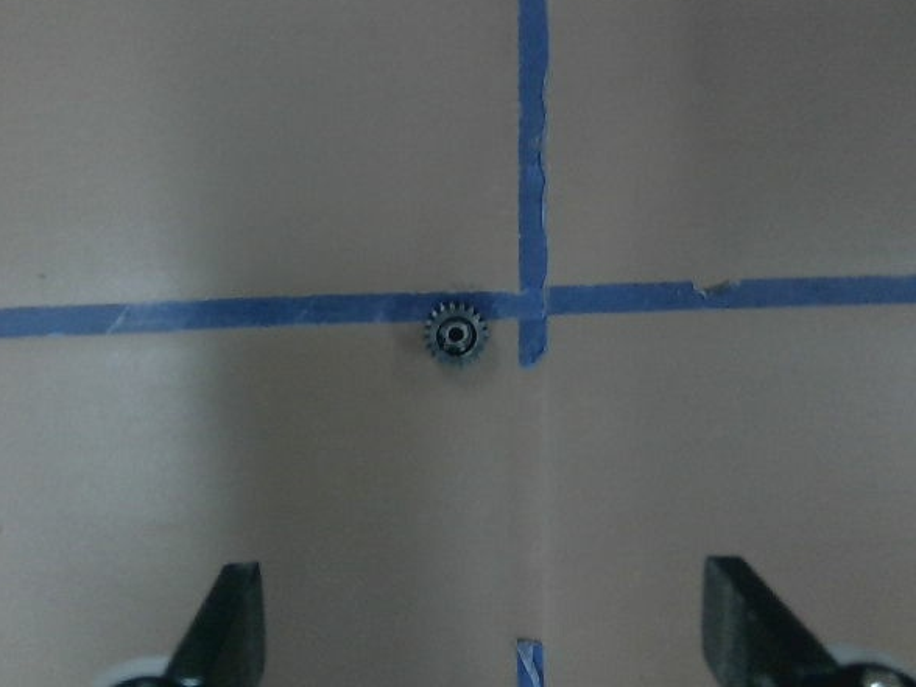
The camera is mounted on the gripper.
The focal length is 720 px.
1. How much reach is still needed along the approach axis to get level with the small dark toothed bearing gear at pixel <457, 335>? Answer in a sentence.
The along-axis distance from the fingertips to the small dark toothed bearing gear at pixel <457, 335> works out to 3.5 inches.
2. In the wrist image, what vertical offset does the small dark toothed bearing gear at pixel <457, 335> have from the end effector's pointing axis? Answer in a sentence.
The TCP, moving up or down in the tool frame to center on the small dark toothed bearing gear at pixel <457, 335>, needs to go 1.6 inches up.
